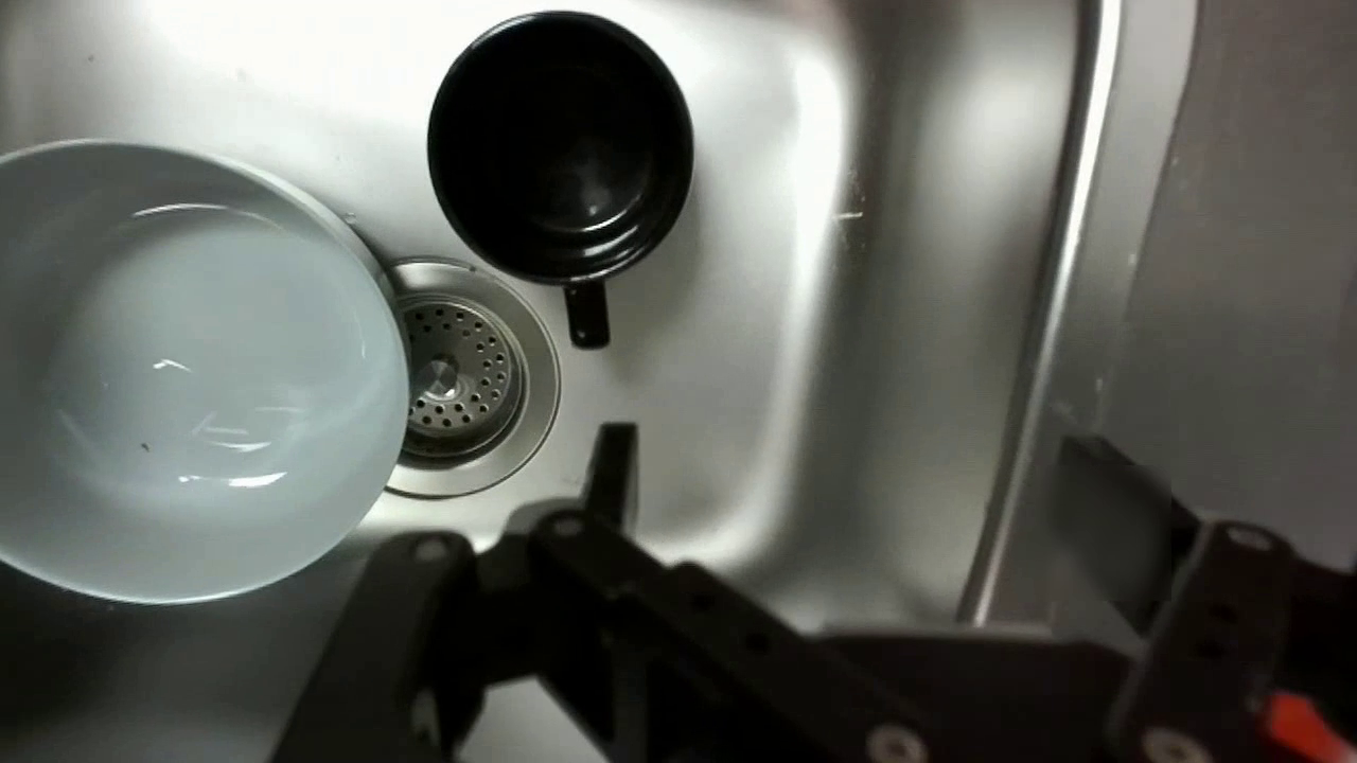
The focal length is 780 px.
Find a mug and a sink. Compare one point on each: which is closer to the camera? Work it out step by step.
Mug: pixel (561, 149), depth: about 28.5 cm
Sink: pixel (1072, 212), depth: about 25.5 cm
Depths: 25.5 < 28.5
Answer: sink
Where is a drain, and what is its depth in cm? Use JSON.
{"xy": [456, 370], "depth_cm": 37.4}
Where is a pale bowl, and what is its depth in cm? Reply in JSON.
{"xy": [203, 370], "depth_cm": 35.5}
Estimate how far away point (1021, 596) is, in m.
0.278
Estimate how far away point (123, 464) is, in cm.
34.8
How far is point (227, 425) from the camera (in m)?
0.361
